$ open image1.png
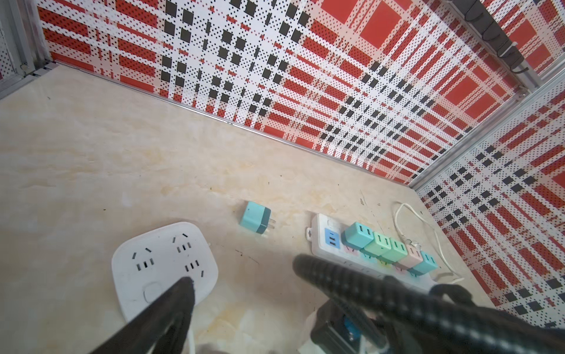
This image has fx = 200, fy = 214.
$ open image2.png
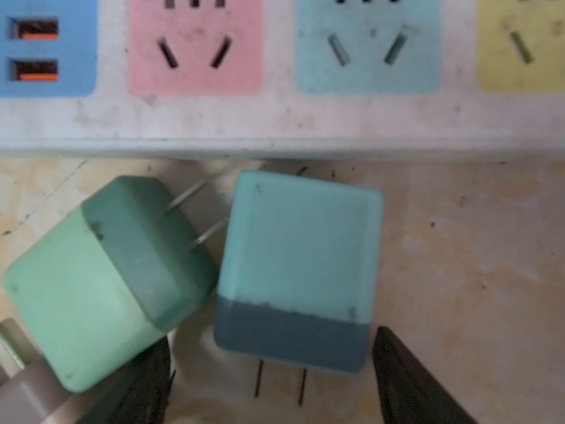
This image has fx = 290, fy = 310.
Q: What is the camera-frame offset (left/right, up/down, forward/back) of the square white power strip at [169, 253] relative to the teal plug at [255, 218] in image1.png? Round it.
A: 9 centimeters left; 2 centimeters down; 10 centimeters back.
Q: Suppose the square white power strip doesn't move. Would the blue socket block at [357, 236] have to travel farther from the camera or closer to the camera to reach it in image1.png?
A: Closer.
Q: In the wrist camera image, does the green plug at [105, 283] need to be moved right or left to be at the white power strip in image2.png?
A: Right.
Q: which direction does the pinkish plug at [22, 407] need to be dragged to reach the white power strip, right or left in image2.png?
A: Right.
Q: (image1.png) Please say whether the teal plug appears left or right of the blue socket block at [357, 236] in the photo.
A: Left.
